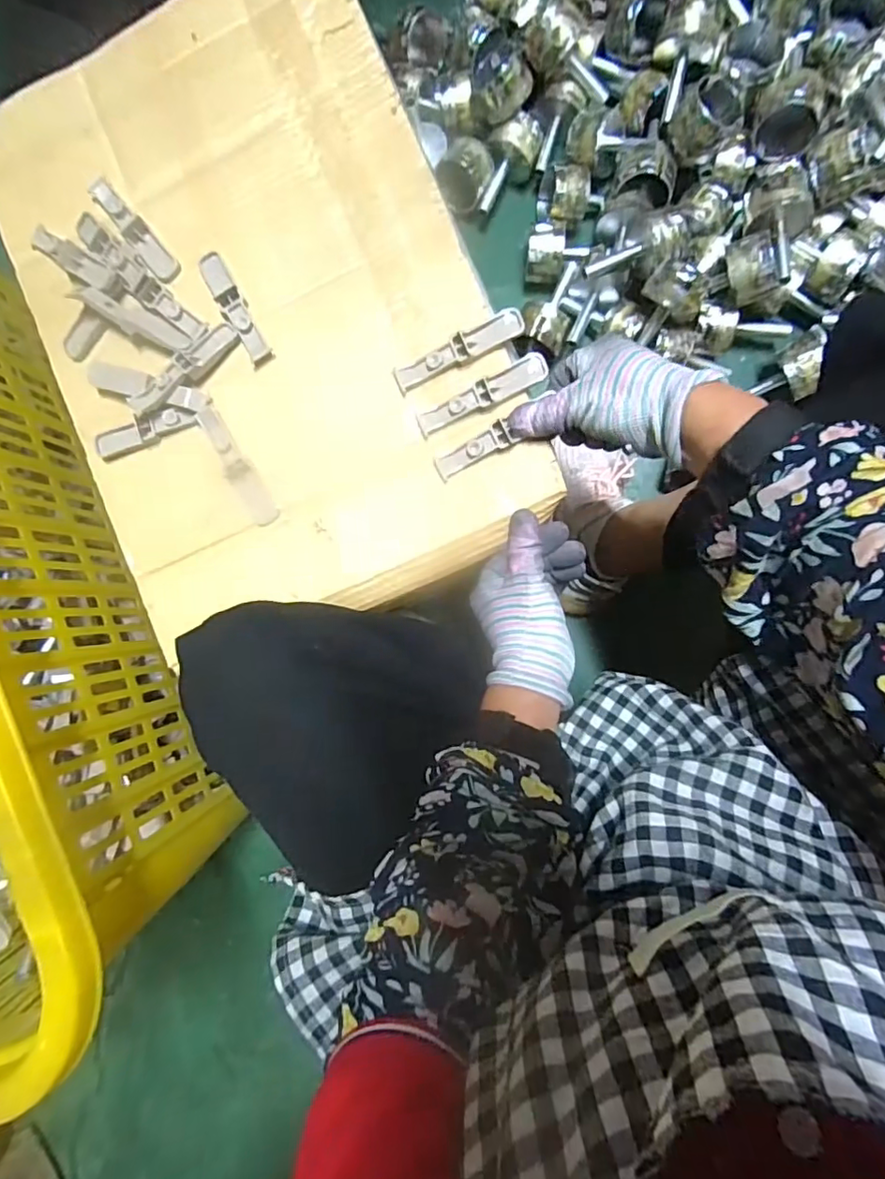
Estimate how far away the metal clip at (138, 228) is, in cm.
45.7
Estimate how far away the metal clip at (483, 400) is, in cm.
41.8
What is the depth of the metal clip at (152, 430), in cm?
45.3
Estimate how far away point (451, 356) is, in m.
0.412
